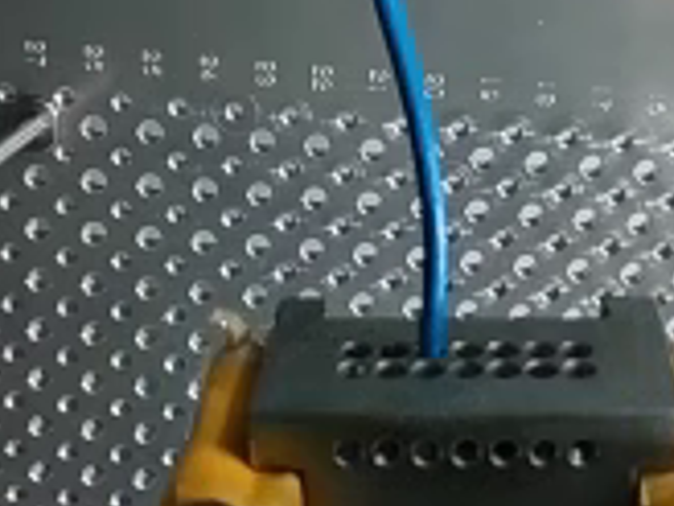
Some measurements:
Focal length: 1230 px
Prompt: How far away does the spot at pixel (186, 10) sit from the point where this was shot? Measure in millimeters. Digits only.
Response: 435

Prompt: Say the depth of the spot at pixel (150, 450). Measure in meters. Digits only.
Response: 0.493

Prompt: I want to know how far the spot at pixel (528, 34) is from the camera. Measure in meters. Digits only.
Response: 0.428

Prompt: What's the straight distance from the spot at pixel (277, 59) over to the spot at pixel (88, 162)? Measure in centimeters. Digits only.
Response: 7.9

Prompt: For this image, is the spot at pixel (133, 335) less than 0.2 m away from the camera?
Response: no

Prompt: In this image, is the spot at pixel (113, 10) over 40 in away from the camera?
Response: no

